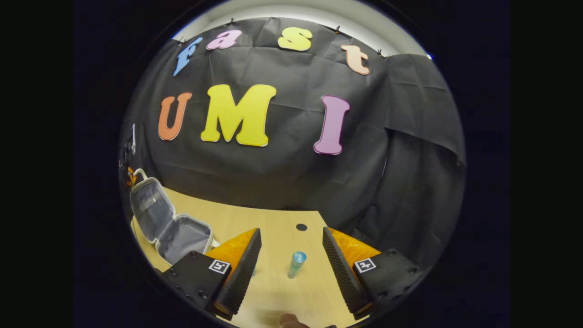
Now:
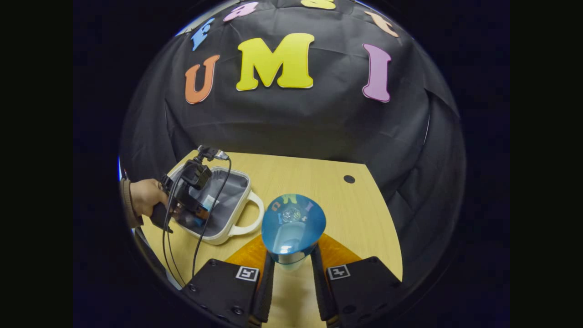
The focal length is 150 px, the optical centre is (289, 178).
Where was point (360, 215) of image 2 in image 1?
[313, 260]
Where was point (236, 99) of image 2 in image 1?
[200, 148]
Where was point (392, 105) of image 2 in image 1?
[345, 154]
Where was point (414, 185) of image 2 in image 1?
[370, 222]
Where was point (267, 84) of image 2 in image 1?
[227, 138]
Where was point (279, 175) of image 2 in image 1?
[236, 226]
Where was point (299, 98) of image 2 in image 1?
[255, 156]
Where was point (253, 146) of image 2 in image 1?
[213, 195]
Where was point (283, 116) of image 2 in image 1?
[241, 170]
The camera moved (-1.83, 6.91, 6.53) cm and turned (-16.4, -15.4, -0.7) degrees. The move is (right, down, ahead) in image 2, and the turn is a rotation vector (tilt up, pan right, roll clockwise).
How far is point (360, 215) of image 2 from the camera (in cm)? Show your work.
Same point in image 1: (313, 260)
Lens distortion: too large to triangulate
Estimated depth: about 45.8 cm
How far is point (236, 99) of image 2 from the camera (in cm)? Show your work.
Same point in image 1: (200, 148)
Lens distortion: too large to triangulate
Estimated depth: about 58.8 cm
